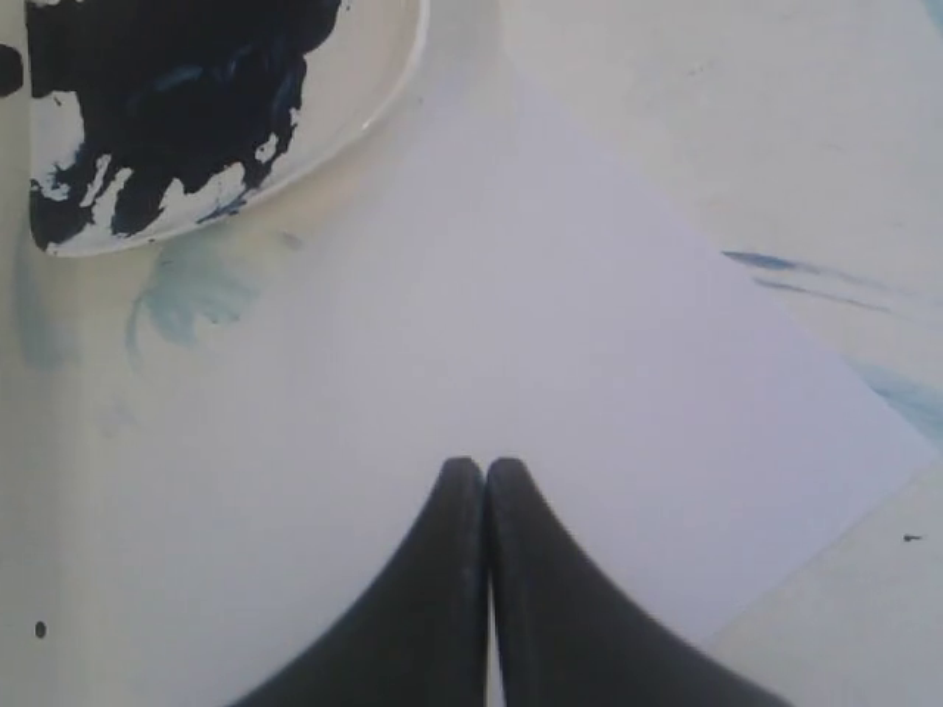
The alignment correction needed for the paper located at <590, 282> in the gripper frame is 4.0 cm to the right and 0.2 cm up.
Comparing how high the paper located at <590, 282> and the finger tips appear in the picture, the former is higher.
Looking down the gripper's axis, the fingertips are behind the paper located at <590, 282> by 12.7 cm.
